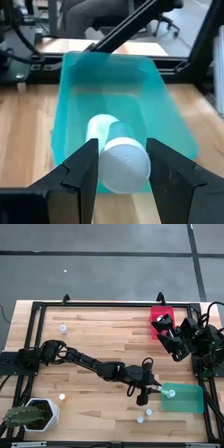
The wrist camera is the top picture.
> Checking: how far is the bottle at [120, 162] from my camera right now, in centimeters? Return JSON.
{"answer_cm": 9.0}
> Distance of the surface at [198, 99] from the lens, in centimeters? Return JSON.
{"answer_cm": 35.8}
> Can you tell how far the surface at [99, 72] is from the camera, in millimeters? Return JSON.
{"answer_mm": 311}
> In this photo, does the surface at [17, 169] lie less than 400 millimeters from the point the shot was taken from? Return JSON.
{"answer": true}
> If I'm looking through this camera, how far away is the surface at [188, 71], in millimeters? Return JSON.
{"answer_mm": 375}
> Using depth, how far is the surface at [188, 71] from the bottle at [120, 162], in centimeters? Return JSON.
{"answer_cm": 33.1}
